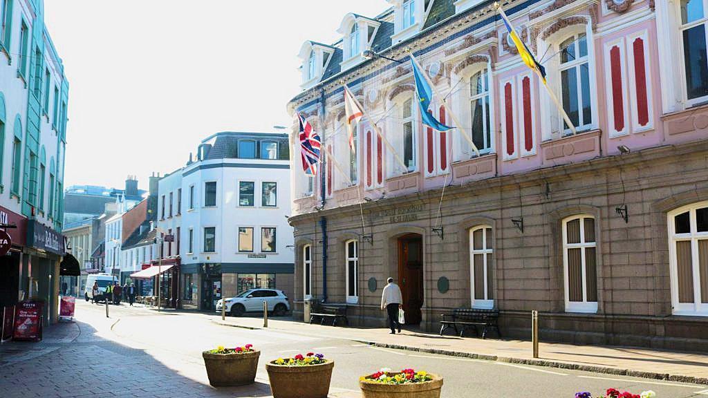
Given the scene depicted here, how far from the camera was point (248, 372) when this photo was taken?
10.5 metres

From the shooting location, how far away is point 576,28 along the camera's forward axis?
58.0 feet

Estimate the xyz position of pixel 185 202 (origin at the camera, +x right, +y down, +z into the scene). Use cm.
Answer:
(-1217, 27, 4878)

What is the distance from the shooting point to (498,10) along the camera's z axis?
16953 mm

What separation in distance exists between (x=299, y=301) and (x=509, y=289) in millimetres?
13338

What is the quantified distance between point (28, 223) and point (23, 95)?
388cm

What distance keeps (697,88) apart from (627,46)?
204 centimetres

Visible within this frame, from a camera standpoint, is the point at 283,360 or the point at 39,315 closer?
the point at 283,360

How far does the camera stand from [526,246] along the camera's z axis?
18344 millimetres

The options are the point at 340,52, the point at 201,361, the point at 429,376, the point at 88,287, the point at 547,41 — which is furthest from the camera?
the point at 88,287

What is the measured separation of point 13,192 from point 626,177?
54.7 ft

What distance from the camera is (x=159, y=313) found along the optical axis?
39.4m

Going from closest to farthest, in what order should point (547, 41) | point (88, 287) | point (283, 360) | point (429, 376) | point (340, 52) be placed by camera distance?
point (429, 376)
point (283, 360)
point (547, 41)
point (340, 52)
point (88, 287)

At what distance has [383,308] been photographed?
21016mm

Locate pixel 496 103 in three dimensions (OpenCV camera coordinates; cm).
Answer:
(417, -279, 1983)

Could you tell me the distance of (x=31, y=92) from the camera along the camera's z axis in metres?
21.5

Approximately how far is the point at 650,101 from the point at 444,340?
7945 millimetres

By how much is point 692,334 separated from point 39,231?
61.2 ft

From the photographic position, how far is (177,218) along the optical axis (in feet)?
165

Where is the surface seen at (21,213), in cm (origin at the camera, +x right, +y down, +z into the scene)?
(-1025, 44, 2083)

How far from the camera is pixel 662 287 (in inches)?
588

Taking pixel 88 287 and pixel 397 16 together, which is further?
pixel 88 287

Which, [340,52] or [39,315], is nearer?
[39,315]
